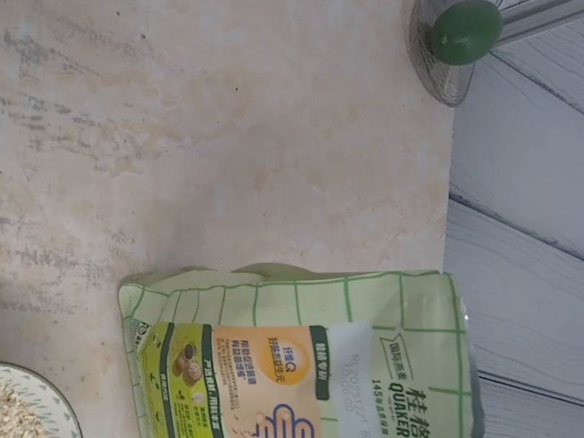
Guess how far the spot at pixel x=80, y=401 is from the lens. ~28.7 cm
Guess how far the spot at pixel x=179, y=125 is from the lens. ~37.4 cm
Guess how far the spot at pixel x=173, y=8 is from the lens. ~37.7 cm
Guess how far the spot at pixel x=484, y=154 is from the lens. ~74.2 cm
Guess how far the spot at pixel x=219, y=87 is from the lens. ~41.0 cm
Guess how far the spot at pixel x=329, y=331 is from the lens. ~22.4 cm
